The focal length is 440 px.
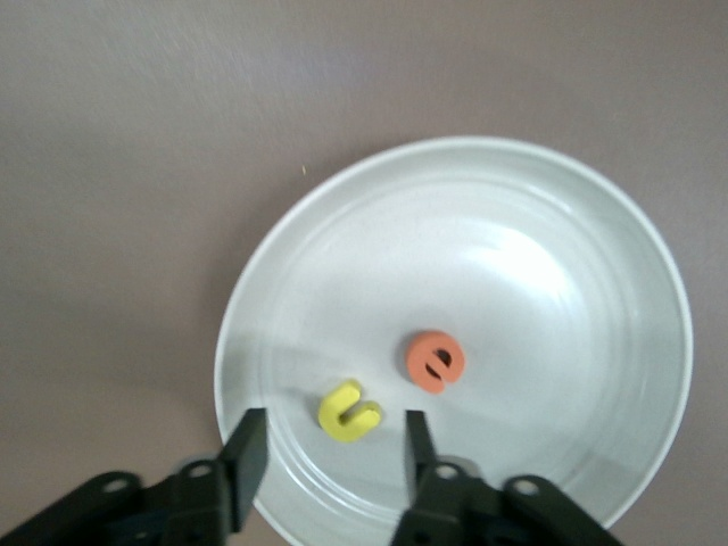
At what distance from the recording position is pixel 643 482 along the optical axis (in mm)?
194

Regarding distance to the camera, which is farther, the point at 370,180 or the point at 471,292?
the point at 471,292

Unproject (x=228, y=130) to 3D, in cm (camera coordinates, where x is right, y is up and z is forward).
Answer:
(-5.7, 6.0, 18.1)

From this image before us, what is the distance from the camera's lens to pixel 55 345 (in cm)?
19.3

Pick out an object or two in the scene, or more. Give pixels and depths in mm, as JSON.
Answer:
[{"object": "beige plate", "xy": [512, 262], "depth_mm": 192}]

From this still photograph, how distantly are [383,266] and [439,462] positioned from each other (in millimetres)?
89

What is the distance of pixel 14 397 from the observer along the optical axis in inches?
7.73

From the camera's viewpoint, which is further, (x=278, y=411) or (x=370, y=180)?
(x=278, y=411)

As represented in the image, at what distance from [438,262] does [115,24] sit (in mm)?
161

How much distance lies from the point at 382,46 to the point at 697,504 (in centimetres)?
27.4

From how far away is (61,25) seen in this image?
17.0cm

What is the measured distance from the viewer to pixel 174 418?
0.665 feet

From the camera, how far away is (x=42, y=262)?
7.34 inches

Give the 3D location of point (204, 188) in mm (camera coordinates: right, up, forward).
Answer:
(-68, 36, 185)

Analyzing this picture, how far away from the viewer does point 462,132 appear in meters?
0.187

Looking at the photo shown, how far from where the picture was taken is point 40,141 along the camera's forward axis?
178 mm

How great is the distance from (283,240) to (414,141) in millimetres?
70
